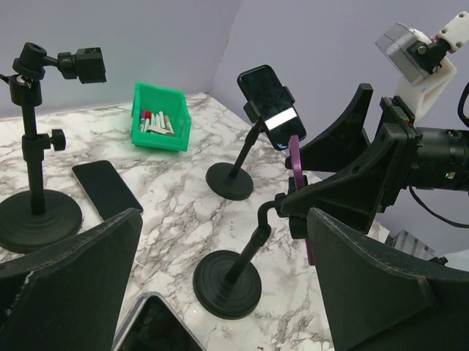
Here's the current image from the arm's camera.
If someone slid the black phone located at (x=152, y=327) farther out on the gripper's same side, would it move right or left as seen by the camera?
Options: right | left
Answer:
left
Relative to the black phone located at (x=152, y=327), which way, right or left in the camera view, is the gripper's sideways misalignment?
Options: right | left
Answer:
right
